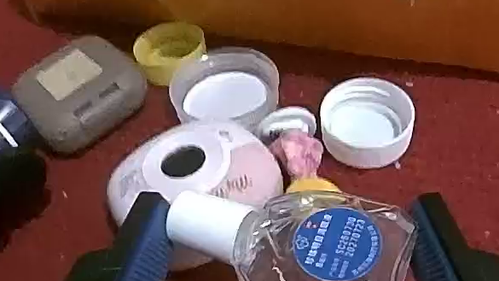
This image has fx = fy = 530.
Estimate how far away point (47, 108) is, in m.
0.183
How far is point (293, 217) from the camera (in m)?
0.107
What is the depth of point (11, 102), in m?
0.149
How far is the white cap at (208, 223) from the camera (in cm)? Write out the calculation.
True size ≈ 1.2 cm
Edge pixels: (198, 250), (218, 197)
Size in the image = √((218 - 198)² + (250 - 197)²) = 57 px
Depth = focal length × true size / size in the image = 530 × 1.2 / 57 = 11.2 cm
